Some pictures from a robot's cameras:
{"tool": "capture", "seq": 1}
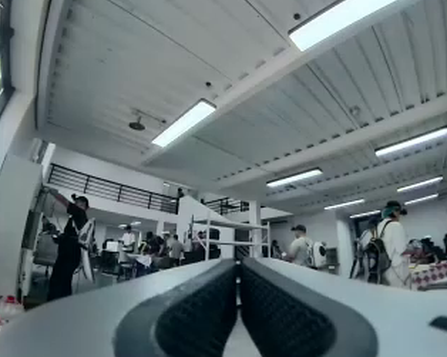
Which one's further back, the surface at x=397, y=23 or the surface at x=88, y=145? the surface at x=88, y=145
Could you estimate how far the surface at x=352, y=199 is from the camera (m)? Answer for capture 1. about 5.26 metres
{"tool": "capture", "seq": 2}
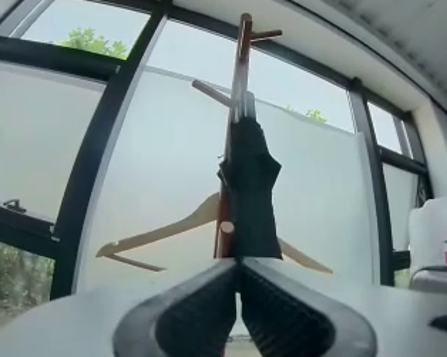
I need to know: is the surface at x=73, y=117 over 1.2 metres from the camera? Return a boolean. false
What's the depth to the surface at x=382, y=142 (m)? about 1.58 metres
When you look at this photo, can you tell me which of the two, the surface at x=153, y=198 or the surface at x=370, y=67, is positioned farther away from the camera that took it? the surface at x=370, y=67
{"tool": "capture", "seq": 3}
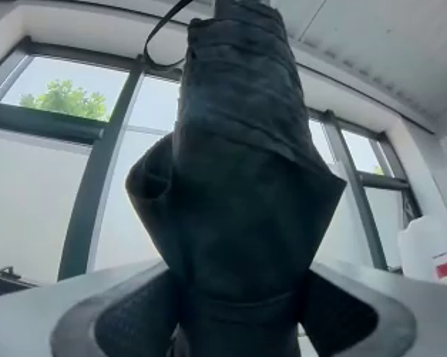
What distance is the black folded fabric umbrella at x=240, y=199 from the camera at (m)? about 0.08 metres
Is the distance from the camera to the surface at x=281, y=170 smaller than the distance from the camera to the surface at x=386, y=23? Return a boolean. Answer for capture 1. false
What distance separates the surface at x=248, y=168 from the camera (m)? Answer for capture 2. about 0.26 metres
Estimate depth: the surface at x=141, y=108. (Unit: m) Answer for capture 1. about 2.59 metres
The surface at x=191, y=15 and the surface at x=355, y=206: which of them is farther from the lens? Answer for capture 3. the surface at x=355, y=206
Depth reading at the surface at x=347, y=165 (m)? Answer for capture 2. about 1.31 metres
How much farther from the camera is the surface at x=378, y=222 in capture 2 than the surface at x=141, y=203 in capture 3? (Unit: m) 1.11 metres
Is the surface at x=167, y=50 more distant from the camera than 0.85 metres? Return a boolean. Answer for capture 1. true
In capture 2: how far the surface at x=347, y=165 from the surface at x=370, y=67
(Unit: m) about 0.91 metres
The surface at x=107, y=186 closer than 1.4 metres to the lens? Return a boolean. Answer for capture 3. true
